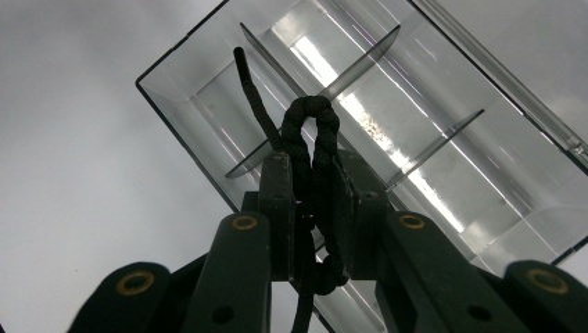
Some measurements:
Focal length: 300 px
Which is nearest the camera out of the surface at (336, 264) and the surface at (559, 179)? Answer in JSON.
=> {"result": "surface at (336, 264)"}
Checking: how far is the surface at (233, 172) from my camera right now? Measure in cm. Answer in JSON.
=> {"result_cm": 17.0}
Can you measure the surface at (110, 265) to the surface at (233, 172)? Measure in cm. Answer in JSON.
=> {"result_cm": 10.4}
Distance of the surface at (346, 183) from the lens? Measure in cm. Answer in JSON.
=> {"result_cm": 7.8}
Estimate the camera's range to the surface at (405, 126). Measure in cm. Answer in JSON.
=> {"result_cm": 16.9}
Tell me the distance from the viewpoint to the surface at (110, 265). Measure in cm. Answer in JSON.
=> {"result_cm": 19.0}
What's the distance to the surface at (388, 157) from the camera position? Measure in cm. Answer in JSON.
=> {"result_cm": 16.9}
